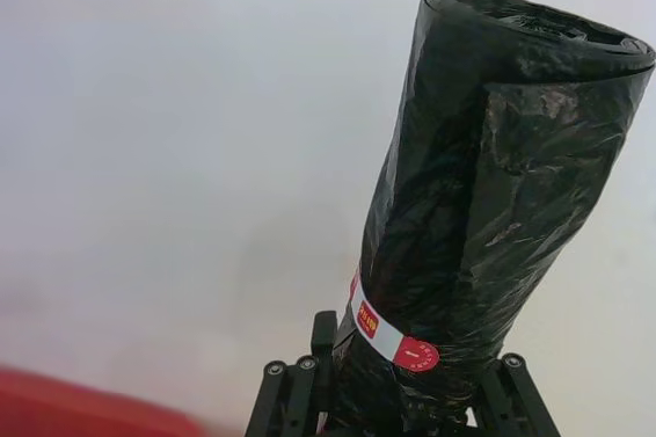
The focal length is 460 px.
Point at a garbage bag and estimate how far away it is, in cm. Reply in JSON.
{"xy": [522, 95], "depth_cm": 6.9}
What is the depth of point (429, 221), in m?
0.088
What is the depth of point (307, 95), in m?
0.203
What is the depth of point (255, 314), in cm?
27.1
